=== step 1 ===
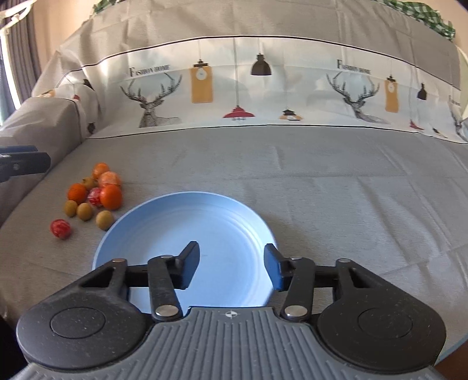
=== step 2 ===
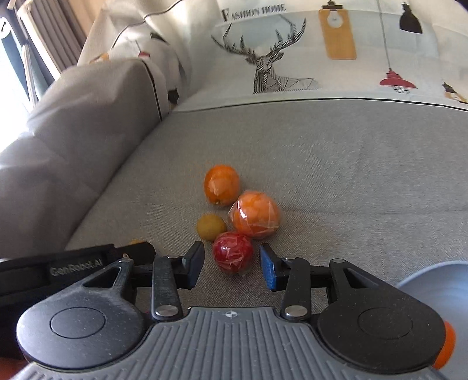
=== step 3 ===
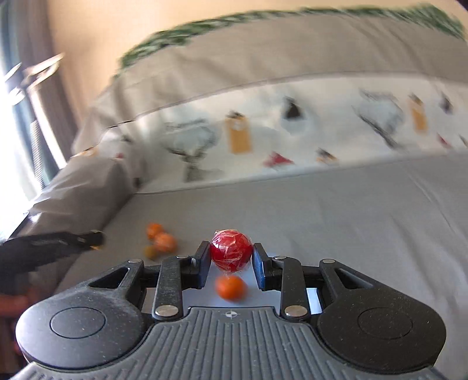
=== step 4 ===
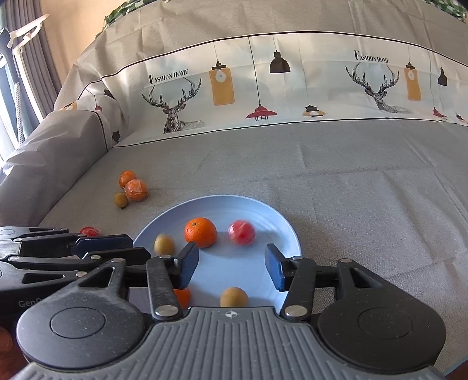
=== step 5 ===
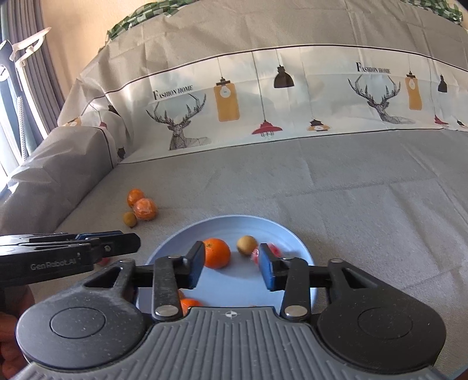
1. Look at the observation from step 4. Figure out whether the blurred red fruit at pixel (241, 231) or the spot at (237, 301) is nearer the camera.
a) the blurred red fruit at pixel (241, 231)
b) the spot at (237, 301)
b)
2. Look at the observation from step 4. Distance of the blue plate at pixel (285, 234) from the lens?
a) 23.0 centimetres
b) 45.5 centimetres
a)
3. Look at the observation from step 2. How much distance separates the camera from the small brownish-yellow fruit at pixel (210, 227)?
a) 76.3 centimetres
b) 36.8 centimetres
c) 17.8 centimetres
c)
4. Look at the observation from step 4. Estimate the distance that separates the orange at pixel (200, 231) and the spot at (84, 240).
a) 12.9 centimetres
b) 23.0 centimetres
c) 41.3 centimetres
a)
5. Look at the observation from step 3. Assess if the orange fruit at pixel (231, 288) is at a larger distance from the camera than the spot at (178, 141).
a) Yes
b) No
b)
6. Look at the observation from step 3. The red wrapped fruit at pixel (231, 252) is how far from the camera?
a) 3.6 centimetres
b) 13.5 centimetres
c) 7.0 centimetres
b)
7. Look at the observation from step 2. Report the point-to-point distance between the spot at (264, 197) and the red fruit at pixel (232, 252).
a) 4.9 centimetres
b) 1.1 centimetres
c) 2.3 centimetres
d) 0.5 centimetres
a)
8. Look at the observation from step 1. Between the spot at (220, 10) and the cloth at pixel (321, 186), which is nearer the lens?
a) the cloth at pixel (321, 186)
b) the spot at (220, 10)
a)
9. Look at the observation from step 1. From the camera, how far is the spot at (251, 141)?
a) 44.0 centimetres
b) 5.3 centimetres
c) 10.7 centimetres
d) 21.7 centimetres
a)
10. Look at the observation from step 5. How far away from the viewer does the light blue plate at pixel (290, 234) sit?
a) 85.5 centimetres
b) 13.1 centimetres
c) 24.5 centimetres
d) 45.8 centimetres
c)
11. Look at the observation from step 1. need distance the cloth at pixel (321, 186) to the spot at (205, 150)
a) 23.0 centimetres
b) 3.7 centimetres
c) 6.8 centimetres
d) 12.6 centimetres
a)
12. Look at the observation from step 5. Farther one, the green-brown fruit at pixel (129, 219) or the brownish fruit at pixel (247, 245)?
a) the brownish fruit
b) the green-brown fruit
b)
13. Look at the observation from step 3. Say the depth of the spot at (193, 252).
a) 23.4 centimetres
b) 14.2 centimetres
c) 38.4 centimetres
c)
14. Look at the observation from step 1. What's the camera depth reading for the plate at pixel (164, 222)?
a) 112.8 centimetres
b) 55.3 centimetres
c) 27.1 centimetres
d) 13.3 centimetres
c)
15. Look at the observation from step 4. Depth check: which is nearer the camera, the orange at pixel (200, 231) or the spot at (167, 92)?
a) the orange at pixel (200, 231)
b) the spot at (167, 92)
a)
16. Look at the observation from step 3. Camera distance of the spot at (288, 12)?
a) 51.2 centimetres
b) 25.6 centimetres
a)
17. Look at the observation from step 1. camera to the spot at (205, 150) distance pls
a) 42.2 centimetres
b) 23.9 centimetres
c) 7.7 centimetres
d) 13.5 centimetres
a)
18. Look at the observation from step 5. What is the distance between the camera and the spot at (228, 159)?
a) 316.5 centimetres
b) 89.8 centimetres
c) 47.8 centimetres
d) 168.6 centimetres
c)
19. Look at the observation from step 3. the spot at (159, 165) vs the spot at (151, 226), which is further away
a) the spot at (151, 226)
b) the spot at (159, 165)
b)
